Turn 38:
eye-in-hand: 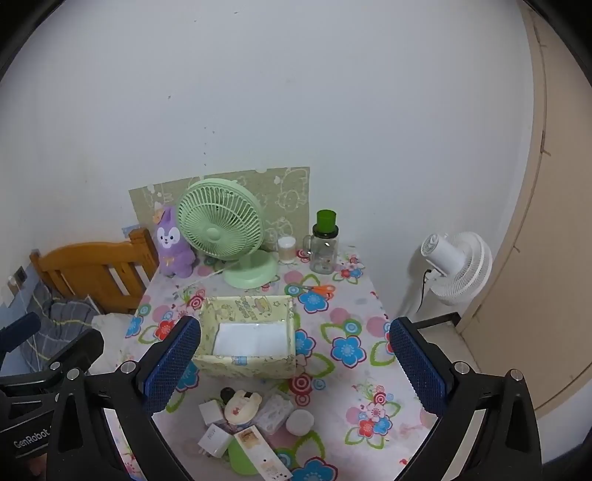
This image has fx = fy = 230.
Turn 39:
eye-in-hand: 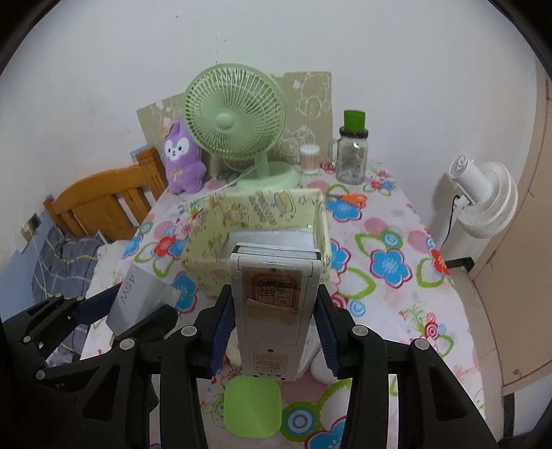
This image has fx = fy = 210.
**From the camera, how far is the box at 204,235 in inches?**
12.9 inches

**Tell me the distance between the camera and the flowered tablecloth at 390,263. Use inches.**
13.2 inches

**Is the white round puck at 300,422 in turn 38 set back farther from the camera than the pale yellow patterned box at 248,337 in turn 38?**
nope

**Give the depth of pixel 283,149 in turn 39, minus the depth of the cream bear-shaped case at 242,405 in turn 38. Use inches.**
10.3 inches

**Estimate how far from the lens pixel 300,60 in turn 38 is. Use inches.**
17.4 inches

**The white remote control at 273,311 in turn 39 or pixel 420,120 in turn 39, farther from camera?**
pixel 420,120 in turn 39

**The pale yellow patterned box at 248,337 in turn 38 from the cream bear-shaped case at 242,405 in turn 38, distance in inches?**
6.9 inches

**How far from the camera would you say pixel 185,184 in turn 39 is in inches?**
22.3 inches

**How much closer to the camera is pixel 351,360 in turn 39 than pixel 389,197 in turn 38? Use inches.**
25.5 inches

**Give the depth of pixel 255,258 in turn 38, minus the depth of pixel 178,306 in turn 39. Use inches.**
15.3 inches

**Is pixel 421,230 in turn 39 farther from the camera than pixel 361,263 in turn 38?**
nope

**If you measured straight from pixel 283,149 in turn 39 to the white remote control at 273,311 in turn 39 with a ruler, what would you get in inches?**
23.1 inches

